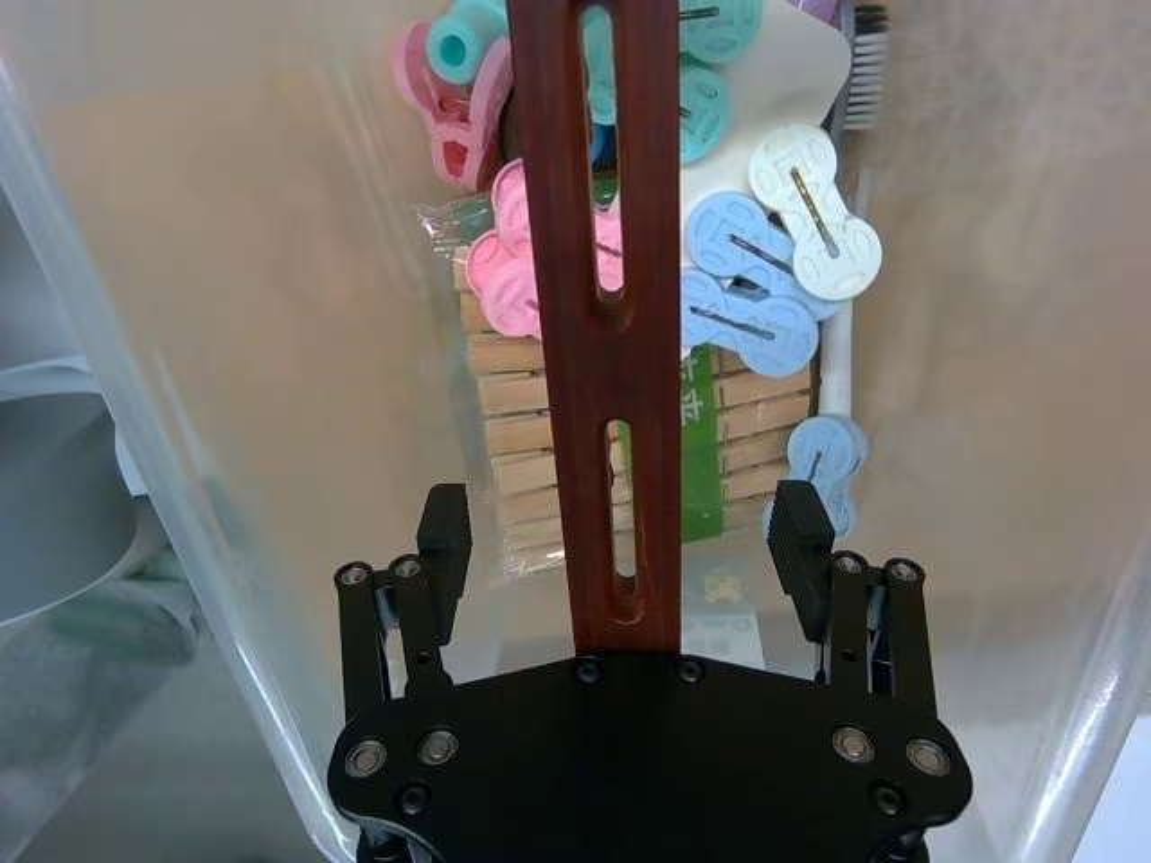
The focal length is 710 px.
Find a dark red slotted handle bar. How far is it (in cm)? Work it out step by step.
Location: (608, 355)
Edges: (542, 326), (678, 325)
Apparent size = √((678 − 542)² + (326 − 325)²) = 136 px
Physical size ≈ 2.0 cm
Depth = focal length × physical size ÷ apparent size = 710 × 2.0 ÷ 136 = 10.4 cm
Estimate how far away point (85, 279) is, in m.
0.118
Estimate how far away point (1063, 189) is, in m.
0.228
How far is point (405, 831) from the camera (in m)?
0.100
